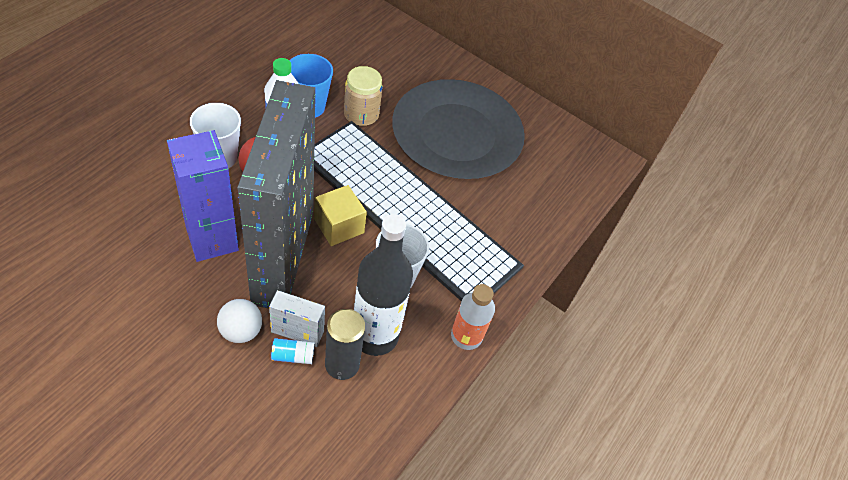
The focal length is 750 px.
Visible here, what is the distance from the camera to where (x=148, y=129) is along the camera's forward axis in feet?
4.483

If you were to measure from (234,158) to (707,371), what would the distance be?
1354 millimetres

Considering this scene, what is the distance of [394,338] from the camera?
45.13 inches

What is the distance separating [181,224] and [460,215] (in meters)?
0.478

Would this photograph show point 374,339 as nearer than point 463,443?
Yes

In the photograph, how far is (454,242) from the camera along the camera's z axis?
129.3cm

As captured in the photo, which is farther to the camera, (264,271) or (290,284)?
(290,284)

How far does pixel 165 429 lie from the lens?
106.3 centimetres

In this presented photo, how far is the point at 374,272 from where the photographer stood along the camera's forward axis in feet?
3.298

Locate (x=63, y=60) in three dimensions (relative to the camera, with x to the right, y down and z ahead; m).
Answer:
(-0.690, -0.343, 1.434)

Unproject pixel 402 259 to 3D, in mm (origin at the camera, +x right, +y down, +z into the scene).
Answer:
(-29, 26, 1004)

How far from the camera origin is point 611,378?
192.7 centimetres

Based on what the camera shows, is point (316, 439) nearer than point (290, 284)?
Yes

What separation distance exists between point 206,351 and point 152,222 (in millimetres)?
262

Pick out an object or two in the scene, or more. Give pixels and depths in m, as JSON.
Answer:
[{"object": "cube", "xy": [339, 215], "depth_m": 1.235}]

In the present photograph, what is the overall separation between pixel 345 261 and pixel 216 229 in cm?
21.8

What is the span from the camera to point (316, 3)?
1626mm

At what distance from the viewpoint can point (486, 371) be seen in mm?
1892
